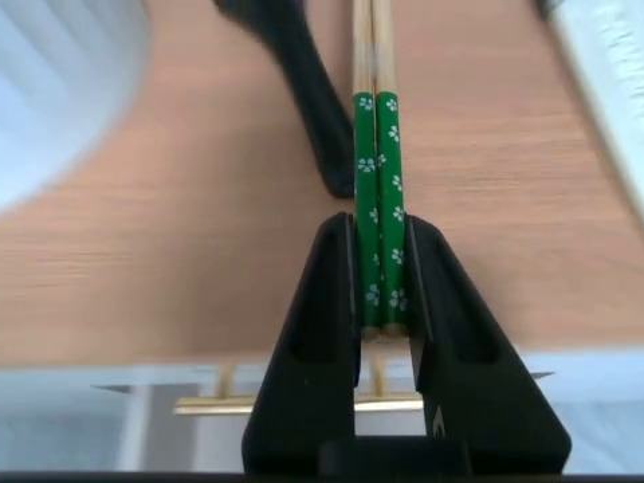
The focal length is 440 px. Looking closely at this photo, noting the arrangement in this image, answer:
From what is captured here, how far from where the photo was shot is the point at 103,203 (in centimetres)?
19.1

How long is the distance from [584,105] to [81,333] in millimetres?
229

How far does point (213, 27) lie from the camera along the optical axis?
0.235 m

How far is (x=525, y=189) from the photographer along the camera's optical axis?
0.566 ft

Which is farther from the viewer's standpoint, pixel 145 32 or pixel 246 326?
pixel 145 32

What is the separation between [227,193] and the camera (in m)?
0.188

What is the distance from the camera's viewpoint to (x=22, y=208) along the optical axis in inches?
7.62

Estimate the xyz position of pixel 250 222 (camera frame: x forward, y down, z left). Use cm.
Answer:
(18.1, -0.8, 2.9)

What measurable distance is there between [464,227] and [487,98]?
0.066 meters

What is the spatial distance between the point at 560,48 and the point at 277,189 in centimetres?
15.1

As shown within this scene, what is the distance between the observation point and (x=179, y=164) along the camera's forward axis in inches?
7.76

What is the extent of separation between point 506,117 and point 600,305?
0.087m

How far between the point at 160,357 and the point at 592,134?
7.82 inches

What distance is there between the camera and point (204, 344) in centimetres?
16.1

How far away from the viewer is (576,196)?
0.560ft

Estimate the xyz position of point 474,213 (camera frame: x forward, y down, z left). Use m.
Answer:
(0.169, -0.011, -0.060)

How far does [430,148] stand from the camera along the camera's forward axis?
18.1 cm

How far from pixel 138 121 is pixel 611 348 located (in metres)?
0.219

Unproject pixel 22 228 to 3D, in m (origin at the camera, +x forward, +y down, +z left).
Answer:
(0.189, -0.005, 0.125)
